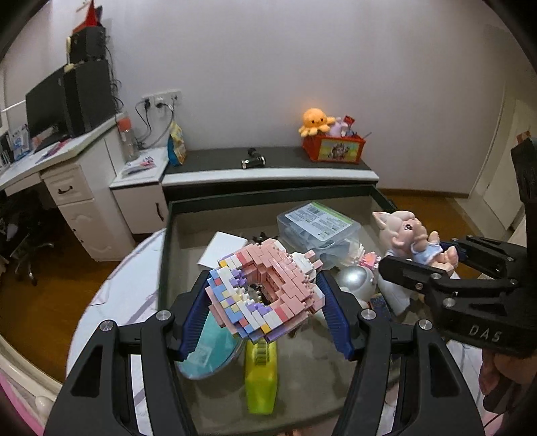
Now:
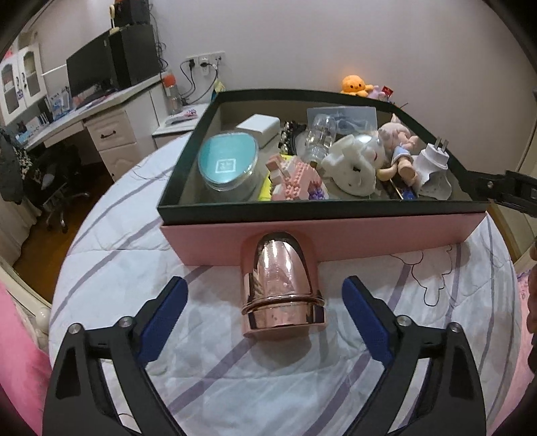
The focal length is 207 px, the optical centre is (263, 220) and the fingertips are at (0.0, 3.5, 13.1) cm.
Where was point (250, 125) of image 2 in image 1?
[213, 258]
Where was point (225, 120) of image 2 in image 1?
[185, 231]
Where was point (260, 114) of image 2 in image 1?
[224, 233]
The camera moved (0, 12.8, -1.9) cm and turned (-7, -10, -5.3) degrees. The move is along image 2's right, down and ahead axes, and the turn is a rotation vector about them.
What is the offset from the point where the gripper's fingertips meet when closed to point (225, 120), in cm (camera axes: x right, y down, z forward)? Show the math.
Same point in image 1: (185, 231)
Lens distortion: too large to triangulate
Estimated depth ≈ 27.7 cm
Right of the camera ≈ -5.6 cm
Down from the camera ≈ -14.8 cm
Offset = (right, down, depth) − fingertips = (-5.6, -14.8, 27.7) − (0.0, 3.5, 13.1) = (-5.6, -18.3, 14.6) cm
Would closing now pinch that exact spot? no
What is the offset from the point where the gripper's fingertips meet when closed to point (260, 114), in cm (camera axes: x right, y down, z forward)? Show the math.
Same point in image 1: (224, 233)
Lens distortion: too large to triangulate
Estimated depth ≈ 27.6 cm
Right of the camera ≈ -0.5 cm
Down from the camera ≈ -15.6 cm
Offset = (right, down, depth) − fingertips = (-0.5, -15.6, 27.6) − (0.0, 3.5, 13.1) = (-0.5, -19.1, 14.5) cm
Would closing now pinch that exact spot? no
